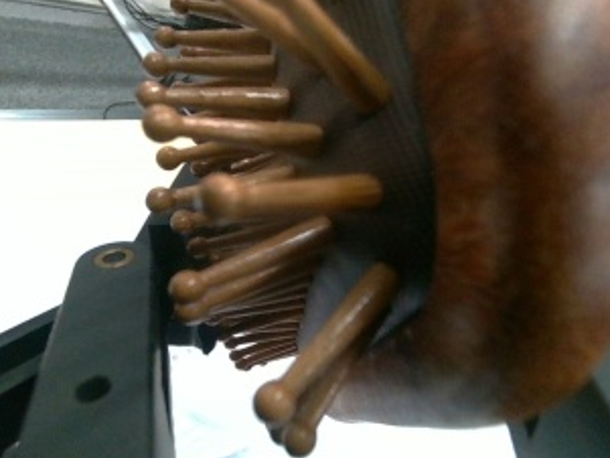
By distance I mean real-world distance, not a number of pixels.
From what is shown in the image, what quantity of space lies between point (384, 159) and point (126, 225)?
30.3 cm

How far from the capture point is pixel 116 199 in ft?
1.110

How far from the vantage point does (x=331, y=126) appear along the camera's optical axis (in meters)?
0.074

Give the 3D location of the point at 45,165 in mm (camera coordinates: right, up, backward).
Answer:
(-196, 48, -323)

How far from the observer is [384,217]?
0.066 metres

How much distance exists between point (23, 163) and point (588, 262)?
1.190ft

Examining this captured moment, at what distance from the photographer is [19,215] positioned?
11.17 inches

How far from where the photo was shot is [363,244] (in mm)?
71

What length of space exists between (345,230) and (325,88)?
24 millimetres

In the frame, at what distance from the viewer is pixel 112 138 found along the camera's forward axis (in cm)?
37.8

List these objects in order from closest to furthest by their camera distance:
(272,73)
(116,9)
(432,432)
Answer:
(272,73)
(432,432)
(116,9)

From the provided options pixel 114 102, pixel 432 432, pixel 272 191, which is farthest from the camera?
pixel 114 102

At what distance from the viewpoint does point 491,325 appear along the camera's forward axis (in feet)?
0.165

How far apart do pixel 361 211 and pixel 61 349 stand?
1.86 inches

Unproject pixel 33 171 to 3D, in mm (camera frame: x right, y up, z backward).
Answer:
(-200, 43, -314)

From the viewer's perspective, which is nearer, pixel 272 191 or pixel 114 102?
pixel 272 191

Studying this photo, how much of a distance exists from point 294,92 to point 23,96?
134.2cm

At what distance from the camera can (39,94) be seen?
1179 mm

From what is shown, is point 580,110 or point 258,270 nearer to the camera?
point 580,110

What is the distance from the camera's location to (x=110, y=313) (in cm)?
6.7

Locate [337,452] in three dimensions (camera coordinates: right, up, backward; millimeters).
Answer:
(23, -160, -313)

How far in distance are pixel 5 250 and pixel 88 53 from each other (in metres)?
1.377

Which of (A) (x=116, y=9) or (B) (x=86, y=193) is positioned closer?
(B) (x=86, y=193)
